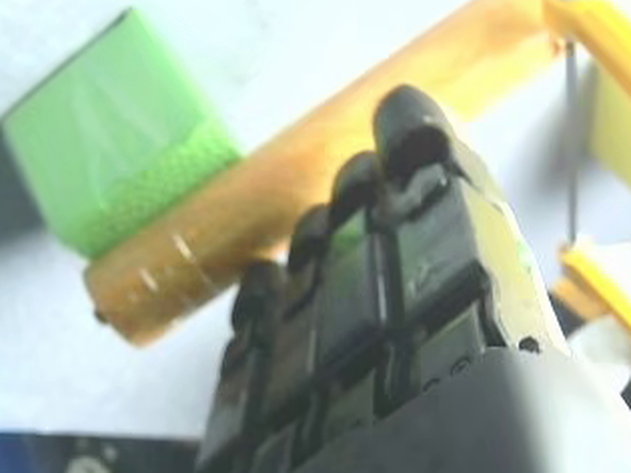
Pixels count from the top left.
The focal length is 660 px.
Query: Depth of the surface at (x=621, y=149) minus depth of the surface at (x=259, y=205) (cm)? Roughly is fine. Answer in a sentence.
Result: The difference in camera distance, the surface at (x=621, y=149) minus the surface at (x=259, y=205), is 23 centimeters.
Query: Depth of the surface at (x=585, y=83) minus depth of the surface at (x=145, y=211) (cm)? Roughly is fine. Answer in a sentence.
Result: The difference in camera distance, the surface at (x=585, y=83) minus the surface at (x=145, y=211), is 21 centimeters.
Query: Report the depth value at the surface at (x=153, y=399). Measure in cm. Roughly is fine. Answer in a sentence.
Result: The surface at (x=153, y=399) sits 40 centimeters from the camera.
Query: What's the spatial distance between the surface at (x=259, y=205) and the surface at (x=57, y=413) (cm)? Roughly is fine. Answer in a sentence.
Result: A straight line from the surface at (x=259, y=205) to the surface at (x=57, y=413) would be 24 centimeters long.
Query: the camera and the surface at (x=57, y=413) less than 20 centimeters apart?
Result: no
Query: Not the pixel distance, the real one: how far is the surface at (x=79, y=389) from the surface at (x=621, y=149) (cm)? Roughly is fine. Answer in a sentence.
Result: The real-world distance between the surface at (x=79, y=389) and the surface at (x=621, y=149) is approximately 34 centimeters.
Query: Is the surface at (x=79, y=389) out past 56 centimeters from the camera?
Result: no
